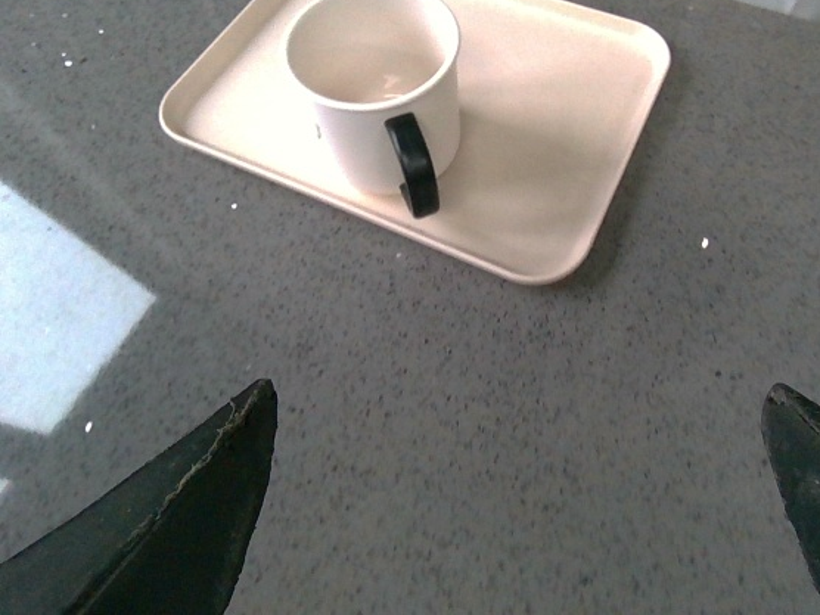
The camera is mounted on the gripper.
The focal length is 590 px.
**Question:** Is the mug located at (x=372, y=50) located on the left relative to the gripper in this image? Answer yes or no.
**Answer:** yes

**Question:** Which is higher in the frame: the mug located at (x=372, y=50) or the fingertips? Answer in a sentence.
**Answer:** In the frame, the mug located at (x=372, y=50) appears higher than the fingertips.

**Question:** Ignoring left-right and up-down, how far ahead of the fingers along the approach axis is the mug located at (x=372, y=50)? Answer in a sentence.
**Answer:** The along-axis distance from the fingertips to the mug located at (x=372, y=50) works out to 30.7 cm.

